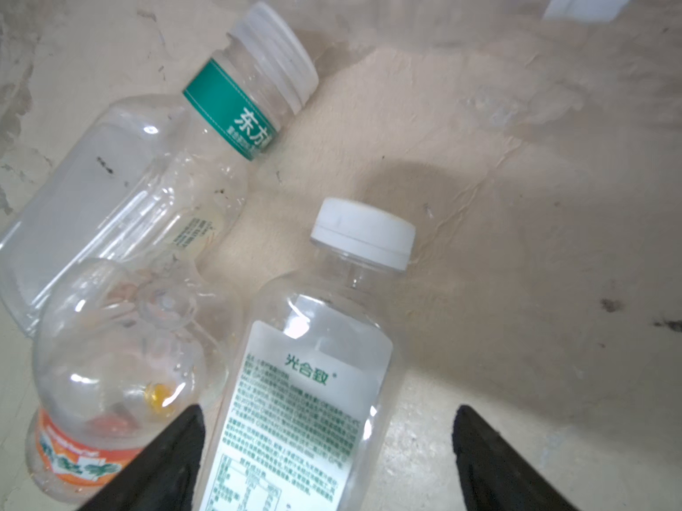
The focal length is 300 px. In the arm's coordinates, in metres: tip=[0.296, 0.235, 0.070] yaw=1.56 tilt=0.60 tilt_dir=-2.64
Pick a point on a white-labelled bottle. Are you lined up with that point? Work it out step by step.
White-labelled bottle: pixel (313, 380)
Going straight down, the gripper lands at: (337, 413)
Error right in the picture ≈ -0.008 m
Error up in the picture ≈ 0.010 m
Picture right, in the arm's axes = (cos(yaw), sin(yaw)) = (cos(1.56), sin(1.56)) = (0.011, 1.000)
Picture up, in the arm's axes = (-sin(yaw), cos(yaw)) = (-1.000, 0.011)
Move = error right × picture right + error up × picture up = -0.008 × (0.011, 1.000) + 0.010 × (-1.000, 0.011) = (-0.010, -0.008) m
New position = tip + move = (0.296, 0.235) + (-0.010, -0.008) = (0.286, 0.227) m
Distance to move = √((-0.010)² + (-0.008)²) = 0.013 m
Lined up (within 0.02 m)? 0.013 < 0.02, so yes
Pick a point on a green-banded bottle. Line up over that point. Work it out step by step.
Green-banded bottle: pixel (131, 196)
Going straight down, the gripper lands at: (337, 413)
Error right in the picture ≈ -0.079 m
Error up in the picture ≈ 0.075 m
Picture right, in the arm's axes = (cos(yaw), sin(yaw)) = (cos(1.56), sin(1.56)) = (0.011, 1.000)
Picture up, in the arm's axes = (-sin(yaw), cos(yaw)) = (-1.000, 0.011)
Move = error right × picture right + error up × picture up = -0.079 × (0.011, 1.000) + 0.075 × (-1.000, 0.011) = (-0.076, -0.078) m
New position = tip + move = (0.296, 0.235) + (-0.076, -0.078) = (0.220, 0.157) m
Distance to move = √((-0.076)² + (-0.078)²) = 0.109 m
Lined up before the move (within 0.02 m)? 0.109 ≥ 0.02, so no
